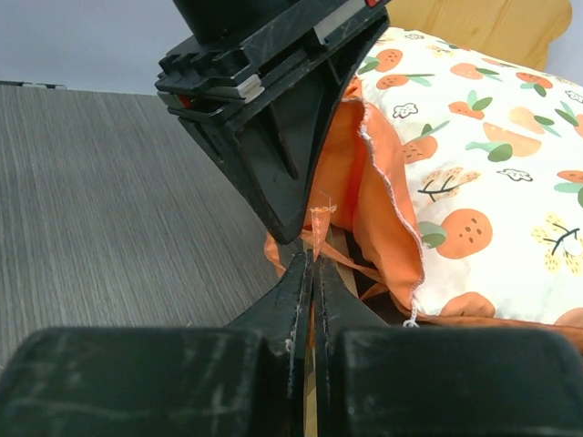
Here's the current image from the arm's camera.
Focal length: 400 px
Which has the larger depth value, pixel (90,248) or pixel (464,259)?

pixel (90,248)

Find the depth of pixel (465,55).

41.3 cm

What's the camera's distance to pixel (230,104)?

14.7 cm

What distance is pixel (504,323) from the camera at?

20.2 cm

